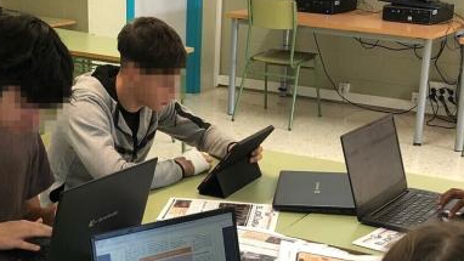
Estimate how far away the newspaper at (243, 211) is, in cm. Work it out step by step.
Opposite edges: (163, 208), (278, 218)
Physical size ≈ 30.6 cm
Size in the image = sqrt((278 - 163)^2 + (218 - 208)^2) = 115 px
Focal length ≈ 880 px
Distance = focal length * physical size / size in the image = 880 * 30.6 / 115 = 234.2 cm
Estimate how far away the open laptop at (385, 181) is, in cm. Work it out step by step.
Opposite edges: (361, 125), (409, 230)
Physical size ≈ 31.0 cm
Size in the image = sqrt((409 - 361)^2 + (230 - 125)^2) = 115 px
Distance = focal length * physical size / size in the image = 880 * 31.0 / 115 = 237.2 cm
